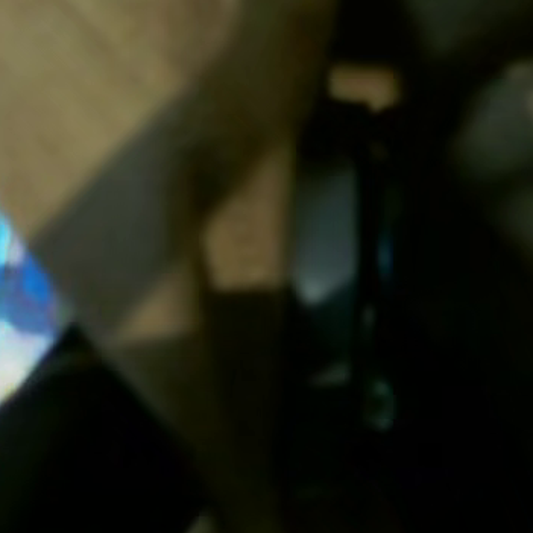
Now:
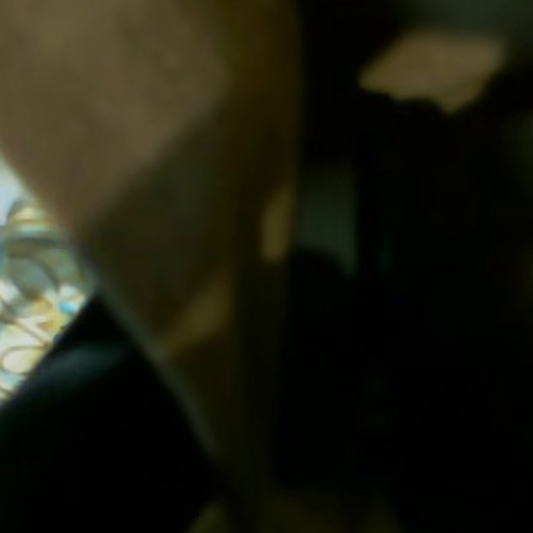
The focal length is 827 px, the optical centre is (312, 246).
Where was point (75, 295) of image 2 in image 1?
hidden
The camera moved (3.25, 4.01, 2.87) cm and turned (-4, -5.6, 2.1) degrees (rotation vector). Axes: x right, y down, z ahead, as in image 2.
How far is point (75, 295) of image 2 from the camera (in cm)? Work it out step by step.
In image 1: hidden, so can't triangulate
Estimated depth ~ 16.2 cm
